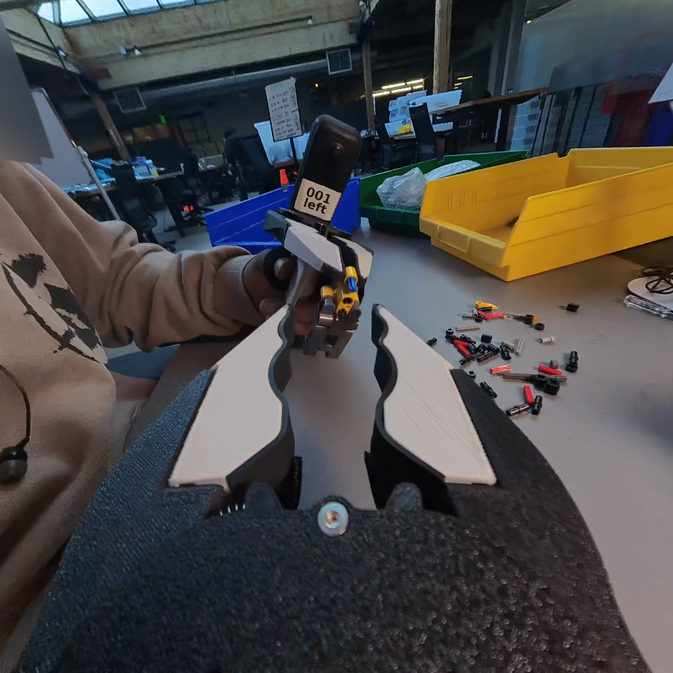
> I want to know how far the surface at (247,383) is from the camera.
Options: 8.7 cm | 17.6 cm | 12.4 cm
8.7 cm
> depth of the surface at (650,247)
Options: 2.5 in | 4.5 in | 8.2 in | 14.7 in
14.7 in
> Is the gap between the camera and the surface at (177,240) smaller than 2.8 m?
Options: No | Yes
No
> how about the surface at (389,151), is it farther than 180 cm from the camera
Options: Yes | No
Yes
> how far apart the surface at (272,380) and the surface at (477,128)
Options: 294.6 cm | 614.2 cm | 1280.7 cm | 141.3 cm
614.2 cm
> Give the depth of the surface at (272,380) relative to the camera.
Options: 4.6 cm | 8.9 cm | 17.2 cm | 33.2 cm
8.9 cm
